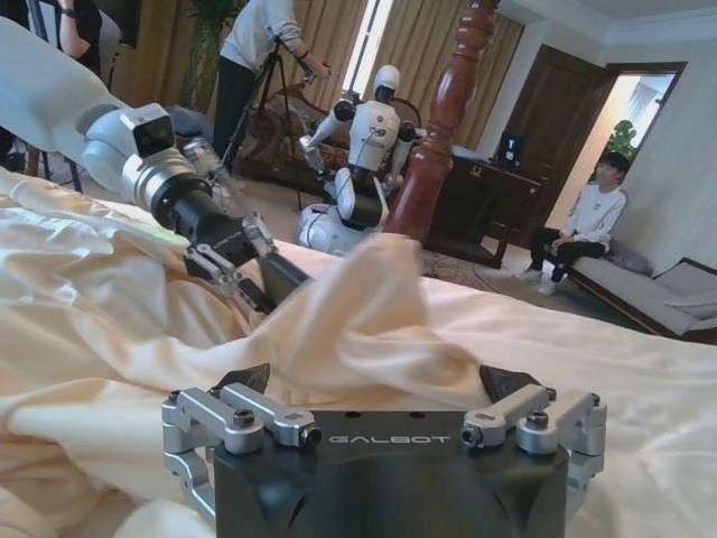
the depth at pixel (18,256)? 16.4in
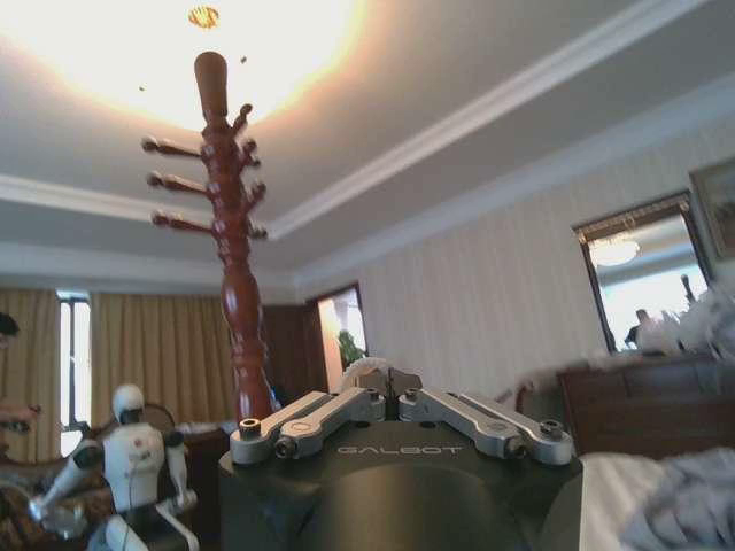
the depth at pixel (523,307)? 142.3in
